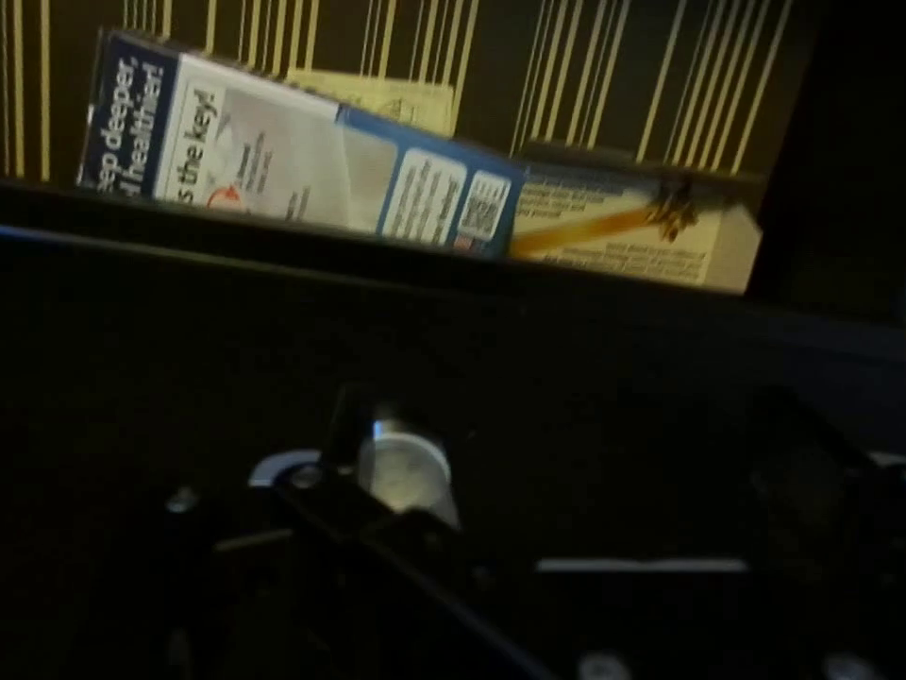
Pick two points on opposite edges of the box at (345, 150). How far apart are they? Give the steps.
Physical size: about 18.3 cm
Edge pixels: (90, 108), (522, 179)
Size in pixels = sqrt((522 - 90)^2 + (179 - 108)^2) = 438 px
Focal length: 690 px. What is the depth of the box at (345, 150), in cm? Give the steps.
Depth = focal length * physical size / size in pixels = 690 * 18.3 / 438 = 28.8 cm
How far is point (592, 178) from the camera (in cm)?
44.4
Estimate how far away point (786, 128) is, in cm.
44.7
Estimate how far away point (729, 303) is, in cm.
30.5
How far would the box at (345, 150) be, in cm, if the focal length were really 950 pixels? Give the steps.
Depth = focal length * physical size / size in pixels = 950 * 18.3 / 438 = 39.7 cm
